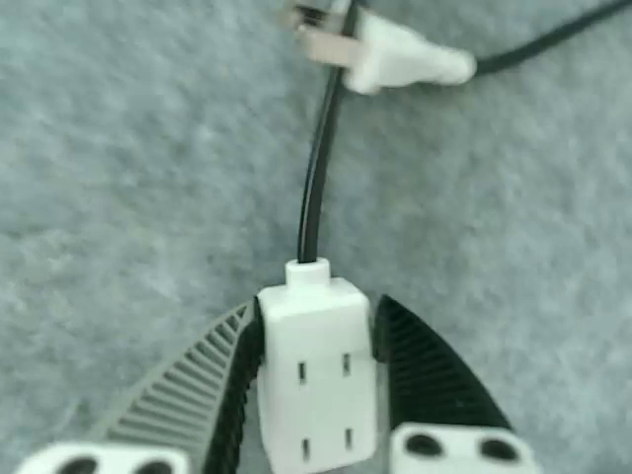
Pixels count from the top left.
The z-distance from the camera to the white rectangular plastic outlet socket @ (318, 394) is 0.113 m.
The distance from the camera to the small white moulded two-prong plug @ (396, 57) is 0.103 m.
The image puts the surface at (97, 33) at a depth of 0.102 m.
